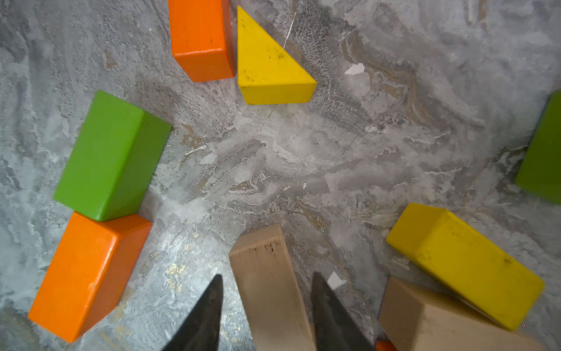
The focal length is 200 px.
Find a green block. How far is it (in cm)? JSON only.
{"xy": [104, 182], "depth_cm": 10.5}
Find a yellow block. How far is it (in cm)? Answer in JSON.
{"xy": [445, 246], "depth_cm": 9.8}
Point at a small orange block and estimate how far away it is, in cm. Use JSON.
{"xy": [98, 251], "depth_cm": 10.5}
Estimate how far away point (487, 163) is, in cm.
12.5
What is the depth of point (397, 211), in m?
0.126
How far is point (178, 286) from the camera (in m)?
0.130
